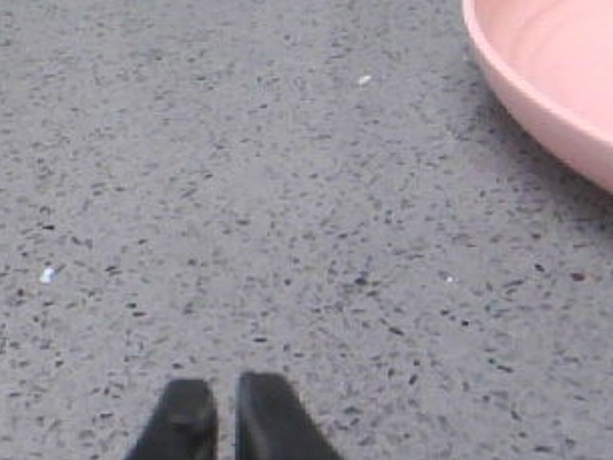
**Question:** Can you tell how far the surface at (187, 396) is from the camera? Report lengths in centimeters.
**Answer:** 10.7

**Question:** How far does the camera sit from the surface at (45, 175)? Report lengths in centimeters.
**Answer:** 24.6

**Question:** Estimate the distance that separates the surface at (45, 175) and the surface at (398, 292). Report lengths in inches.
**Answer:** 3.8

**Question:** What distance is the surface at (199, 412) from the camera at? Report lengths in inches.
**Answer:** 4.0

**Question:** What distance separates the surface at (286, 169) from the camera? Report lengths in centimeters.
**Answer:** 25.1

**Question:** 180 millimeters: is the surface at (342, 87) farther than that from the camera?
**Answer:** yes

